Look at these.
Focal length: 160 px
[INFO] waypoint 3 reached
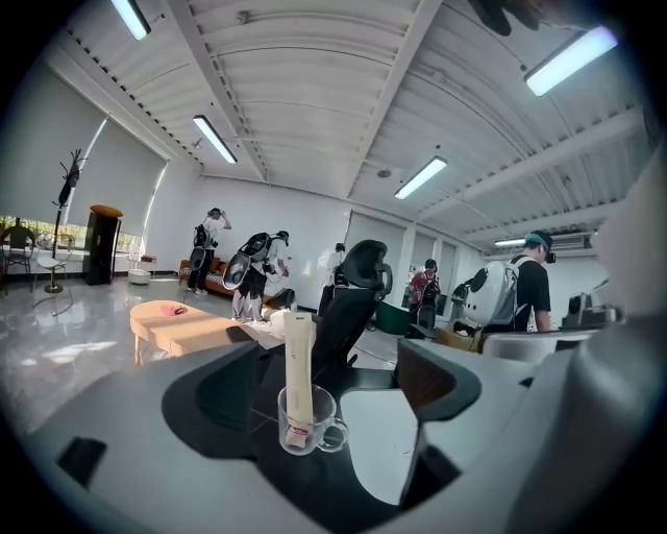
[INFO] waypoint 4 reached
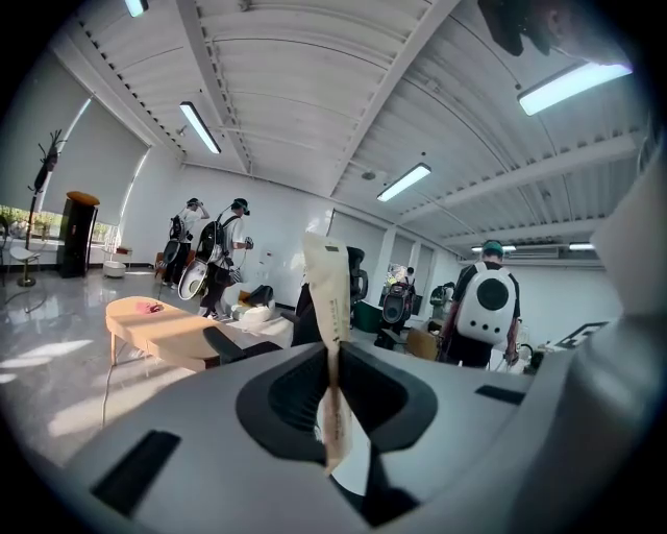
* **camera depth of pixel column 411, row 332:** 2.7 m
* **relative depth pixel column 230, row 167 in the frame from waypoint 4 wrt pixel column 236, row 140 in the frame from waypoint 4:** 0.8 m
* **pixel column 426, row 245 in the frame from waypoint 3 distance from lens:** 3.9 m
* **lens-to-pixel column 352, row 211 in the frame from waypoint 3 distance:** 3.6 m
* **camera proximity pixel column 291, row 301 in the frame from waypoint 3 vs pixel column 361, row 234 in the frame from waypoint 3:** pixel column 291, row 301 in the frame from waypoint 3
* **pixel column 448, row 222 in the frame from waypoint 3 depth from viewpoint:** 3.4 m
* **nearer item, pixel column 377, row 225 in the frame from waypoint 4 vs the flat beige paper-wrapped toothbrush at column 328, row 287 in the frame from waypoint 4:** the flat beige paper-wrapped toothbrush at column 328, row 287 in the frame from waypoint 4
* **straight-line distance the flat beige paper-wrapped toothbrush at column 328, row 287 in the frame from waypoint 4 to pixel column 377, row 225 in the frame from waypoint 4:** 4.1 m
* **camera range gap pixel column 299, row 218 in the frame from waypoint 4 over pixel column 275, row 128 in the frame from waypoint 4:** 1.6 m
